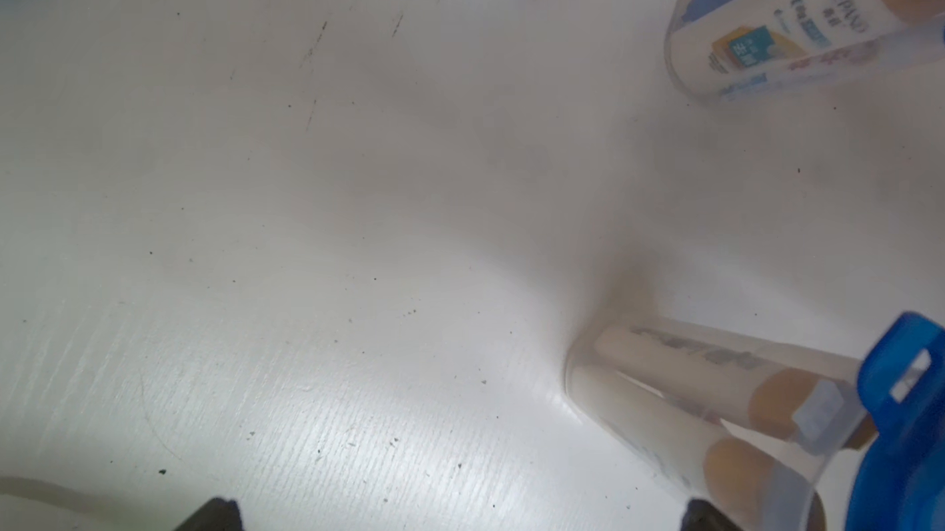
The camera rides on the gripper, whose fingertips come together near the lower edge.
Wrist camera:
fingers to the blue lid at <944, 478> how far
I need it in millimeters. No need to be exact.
about 135 millimetres
